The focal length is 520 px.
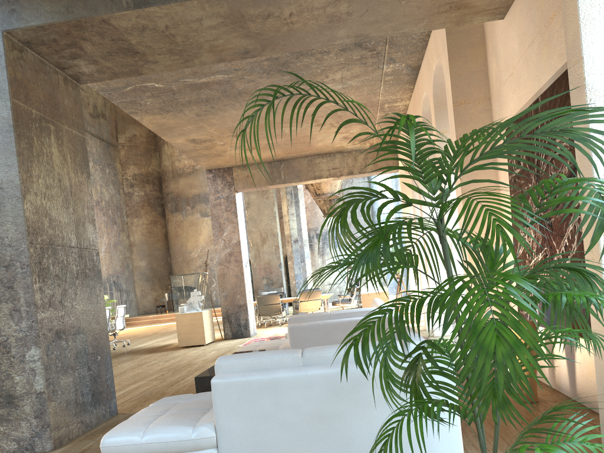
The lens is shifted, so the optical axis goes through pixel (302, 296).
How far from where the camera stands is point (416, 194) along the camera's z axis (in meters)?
9.37

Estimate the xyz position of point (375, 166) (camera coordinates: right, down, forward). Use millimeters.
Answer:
(1596, -2837, 11266)

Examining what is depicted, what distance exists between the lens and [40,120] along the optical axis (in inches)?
171

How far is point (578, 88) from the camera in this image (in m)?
2.52

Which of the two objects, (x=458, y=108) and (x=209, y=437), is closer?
(x=209, y=437)

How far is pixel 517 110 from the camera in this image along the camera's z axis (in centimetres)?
453

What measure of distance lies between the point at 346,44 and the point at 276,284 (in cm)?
1281

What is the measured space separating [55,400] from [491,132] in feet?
12.5

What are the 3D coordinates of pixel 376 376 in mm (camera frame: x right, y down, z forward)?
(406, 435, 2819)

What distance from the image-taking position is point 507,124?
1.71m

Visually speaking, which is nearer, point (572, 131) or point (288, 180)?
point (572, 131)

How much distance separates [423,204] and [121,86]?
5.97 m

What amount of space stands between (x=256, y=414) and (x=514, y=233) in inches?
71.9

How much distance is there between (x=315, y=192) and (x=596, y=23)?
13.6 meters

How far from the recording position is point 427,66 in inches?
256

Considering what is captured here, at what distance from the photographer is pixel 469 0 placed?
4.25m

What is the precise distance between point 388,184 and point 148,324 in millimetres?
32421

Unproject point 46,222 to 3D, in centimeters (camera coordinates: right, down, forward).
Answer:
(-211, -61, 428)

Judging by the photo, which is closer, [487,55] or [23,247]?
[23,247]

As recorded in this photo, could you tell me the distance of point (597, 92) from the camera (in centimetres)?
245

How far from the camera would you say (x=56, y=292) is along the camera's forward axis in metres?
4.33

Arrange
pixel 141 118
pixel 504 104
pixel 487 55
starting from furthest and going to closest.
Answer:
pixel 141 118 > pixel 487 55 > pixel 504 104

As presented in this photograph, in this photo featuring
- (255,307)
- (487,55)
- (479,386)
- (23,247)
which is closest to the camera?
(479,386)
